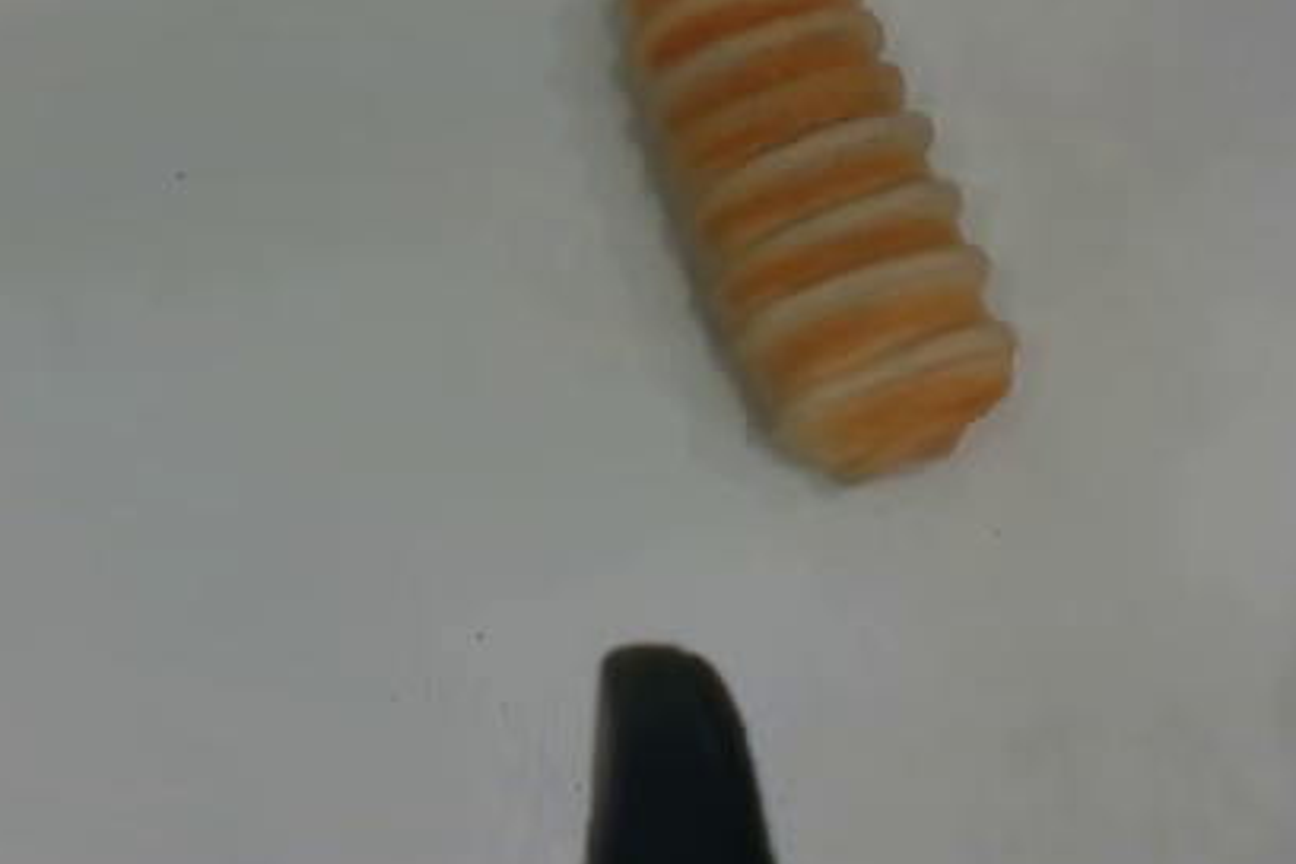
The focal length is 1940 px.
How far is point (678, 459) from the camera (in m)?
0.484
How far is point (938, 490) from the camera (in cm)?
48.1
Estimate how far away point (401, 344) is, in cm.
49.3
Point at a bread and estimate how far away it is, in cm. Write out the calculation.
Position in the image: (814, 189)
Edges: (679, 241), (933, 141)
Span in the image = √((933 - 679)² + (241 - 141)²) = 273 px
True span ≈ 6.5 cm
Depth = focal length × true span / span in the image = 1940 × 6.5 / 273 = 46.2 cm
